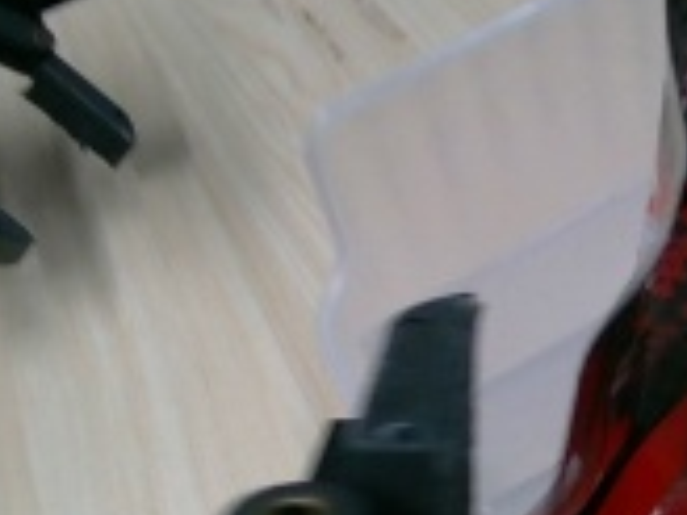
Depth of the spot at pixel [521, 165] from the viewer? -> Somewhere near 23.1 centimetres.
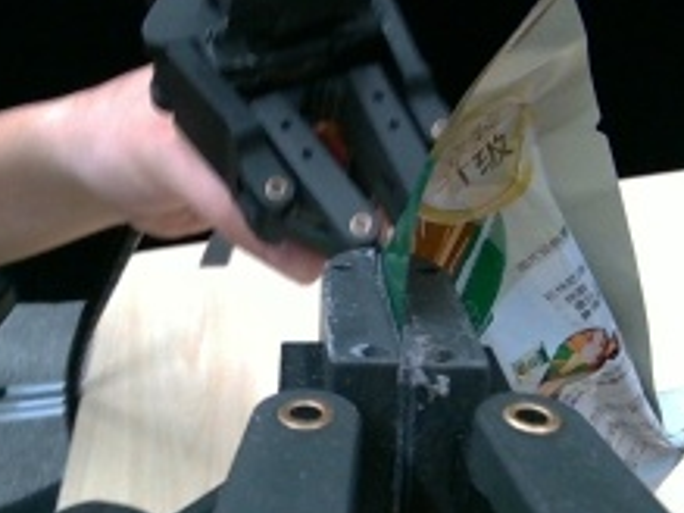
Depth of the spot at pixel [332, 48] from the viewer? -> Somewhere near 19.3 centimetres.
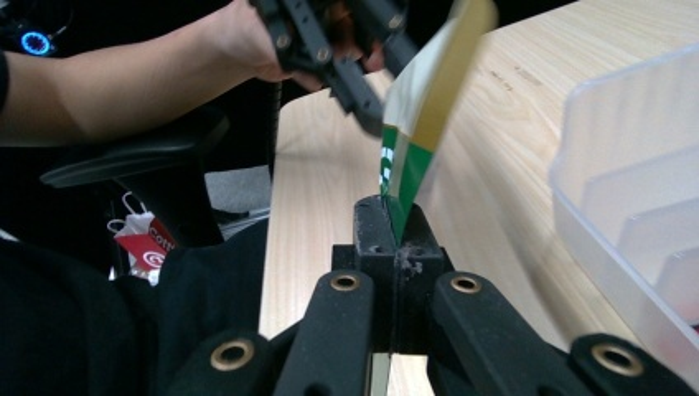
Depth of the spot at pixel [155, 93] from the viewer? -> Somewhere near 34.3 centimetres.
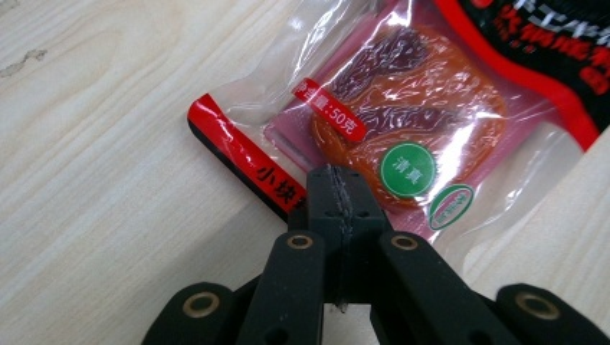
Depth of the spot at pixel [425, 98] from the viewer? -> Somewhere near 10.0 centimetres.
